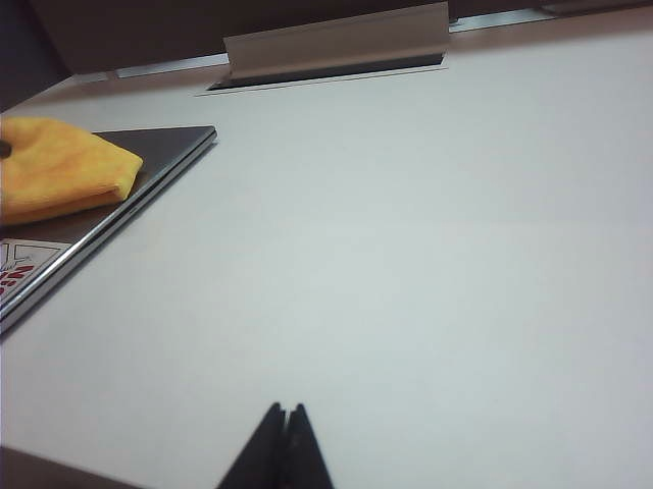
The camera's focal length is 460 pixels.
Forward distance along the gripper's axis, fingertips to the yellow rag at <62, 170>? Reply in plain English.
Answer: The along-axis distance from the fingertips to the yellow rag at <62, 170> works out to 346 millimetres.
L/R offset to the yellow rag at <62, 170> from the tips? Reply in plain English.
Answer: The left/right gap between the gripper fingers and the yellow rag at <62, 170> measures 254 millimetres left.
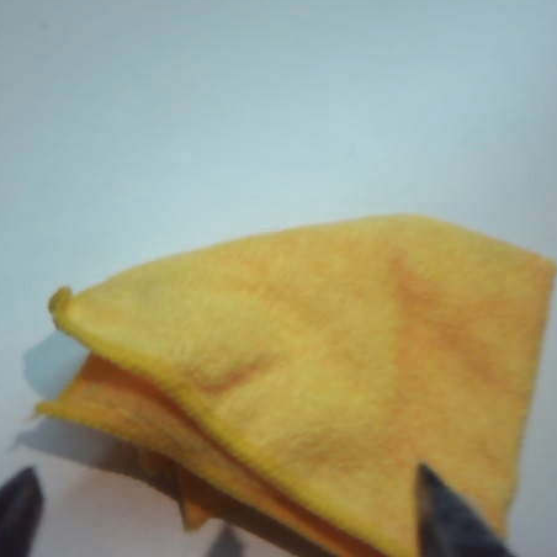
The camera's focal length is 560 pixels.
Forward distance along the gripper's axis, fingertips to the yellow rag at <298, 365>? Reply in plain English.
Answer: The along-axis distance from the fingertips to the yellow rag at <298, 365> works out to 70 millimetres.
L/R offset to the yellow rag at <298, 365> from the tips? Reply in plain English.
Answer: The left/right gap between the gripper fingers and the yellow rag at <298, 365> measures 14 millimetres right.
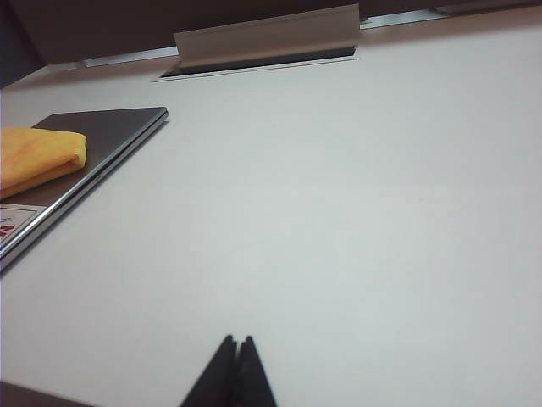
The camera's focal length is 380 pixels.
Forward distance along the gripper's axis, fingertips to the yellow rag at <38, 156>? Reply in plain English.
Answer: The along-axis distance from the fingertips to the yellow rag at <38, 156> works out to 318 millimetres.
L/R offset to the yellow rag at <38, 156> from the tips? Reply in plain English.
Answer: The left/right gap between the gripper fingers and the yellow rag at <38, 156> measures 256 millimetres left.
